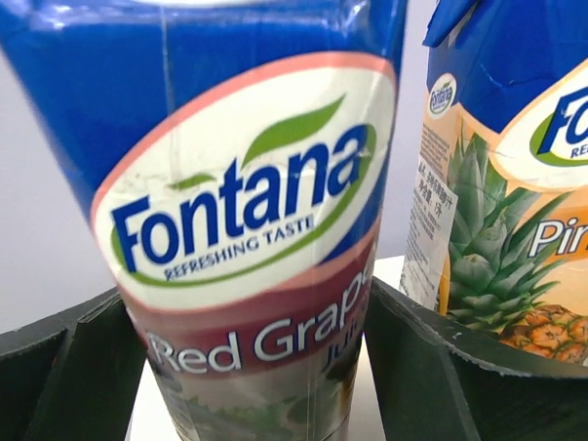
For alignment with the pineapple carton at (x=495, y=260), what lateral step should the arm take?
Roughly 7.8cm to the right.

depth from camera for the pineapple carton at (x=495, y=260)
Roughly 12.3cm from the viewpoint.

